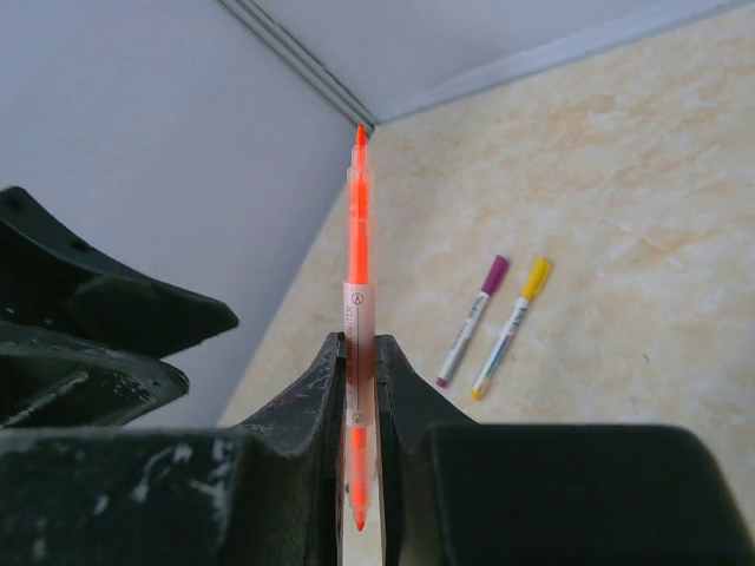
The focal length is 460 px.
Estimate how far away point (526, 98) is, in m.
0.571
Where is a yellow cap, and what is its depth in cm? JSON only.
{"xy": [540, 270], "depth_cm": 41.3}
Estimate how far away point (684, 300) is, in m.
0.321
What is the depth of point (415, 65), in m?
0.731
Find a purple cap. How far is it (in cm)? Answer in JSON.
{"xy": [499, 268], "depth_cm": 45.0}
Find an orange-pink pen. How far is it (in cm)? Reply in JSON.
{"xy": [358, 285], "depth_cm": 13.6}
